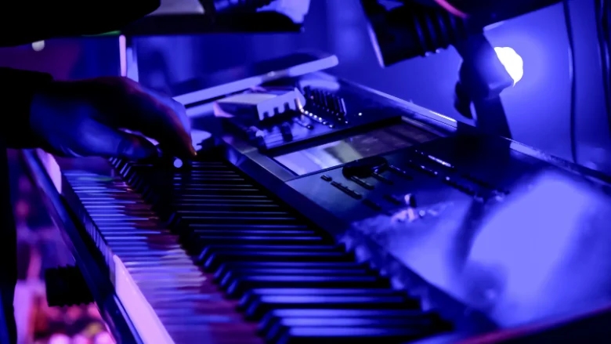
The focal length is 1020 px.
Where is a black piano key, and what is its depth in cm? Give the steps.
Location: (349, 320)
Endpoints: (258, 324), (443, 322)
Apparent size = sqrt((443 - 258)^2 + (324 - 322)^2) = 185 px
Real size: about 9.1 cm
Depth = focal length * real size / apparent size = 1020 * 9.1 / 185 = 50.2 cm
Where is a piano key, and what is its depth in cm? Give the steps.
Location: (326, 303)
Endpoints: (244, 311), (417, 300)
Apparent size = sqrt((417 - 244)^2 + (311 - 300)^2) = 173 px
Real size: about 8.8 cm
Depth = focal length * real size / apparent size = 1020 * 8.8 / 173 = 51.9 cm
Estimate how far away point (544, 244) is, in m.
0.541
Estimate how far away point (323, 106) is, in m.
0.766
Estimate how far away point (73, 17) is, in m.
0.718
